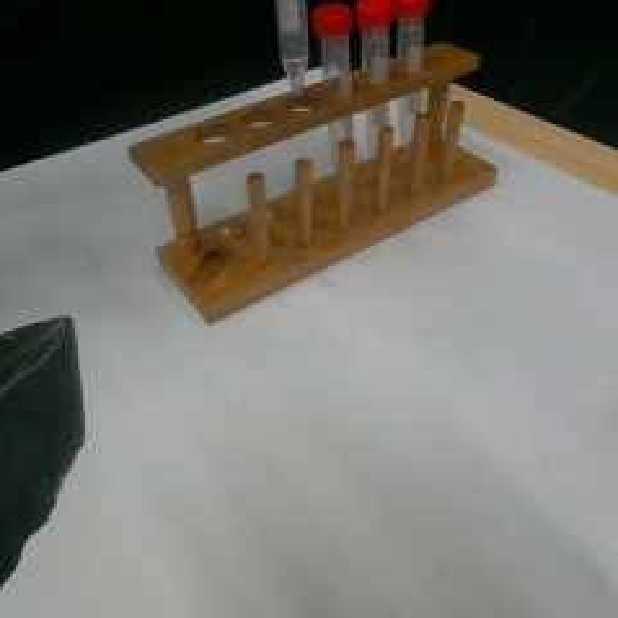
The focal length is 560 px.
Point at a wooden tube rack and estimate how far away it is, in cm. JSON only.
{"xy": [231, 262], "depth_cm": 33.8}
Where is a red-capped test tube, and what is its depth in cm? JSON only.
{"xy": [332, 24], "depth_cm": 30.8}
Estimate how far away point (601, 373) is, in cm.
28.5
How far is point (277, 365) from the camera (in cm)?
29.9
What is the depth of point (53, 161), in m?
0.469
